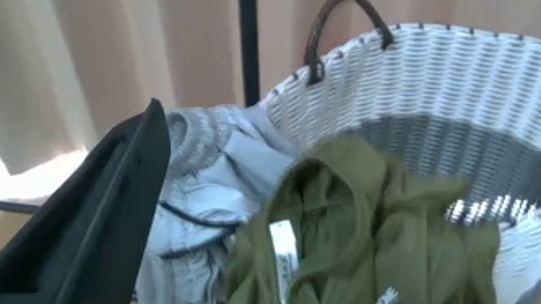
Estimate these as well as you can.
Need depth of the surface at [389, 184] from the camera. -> Roughly 38.2 cm from the viewpoint.
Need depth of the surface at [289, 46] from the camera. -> Roughly 84.9 cm from the viewpoint.
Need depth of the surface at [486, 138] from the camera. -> Roughly 76.7 cm from the viewpoint.
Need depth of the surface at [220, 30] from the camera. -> Roughly 85.5 cm from the viewpoint.
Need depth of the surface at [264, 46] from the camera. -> Roughly 85.8 cm from the viewpoint.
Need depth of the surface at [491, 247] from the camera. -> Roughly 37.0 cm from the viewpoint.
